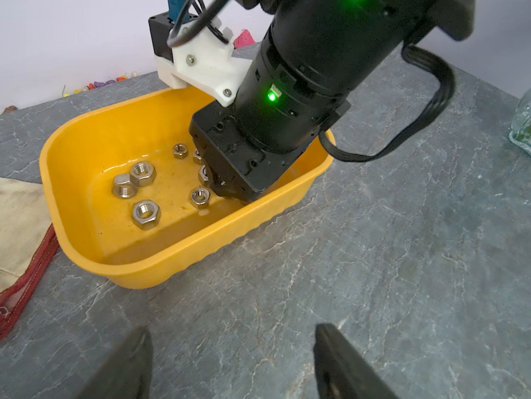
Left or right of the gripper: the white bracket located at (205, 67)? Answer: left
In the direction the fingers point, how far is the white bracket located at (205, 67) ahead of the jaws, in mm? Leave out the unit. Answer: 130
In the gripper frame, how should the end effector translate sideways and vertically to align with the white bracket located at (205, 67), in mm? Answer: 16 left; 76 up
